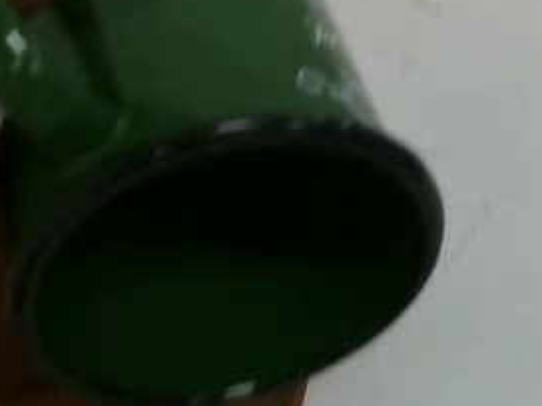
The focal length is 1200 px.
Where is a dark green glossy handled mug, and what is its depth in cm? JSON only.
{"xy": [226, 227], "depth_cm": 27.6}
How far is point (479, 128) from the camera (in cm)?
38.0
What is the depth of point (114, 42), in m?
0.23
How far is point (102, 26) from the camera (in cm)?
22.8
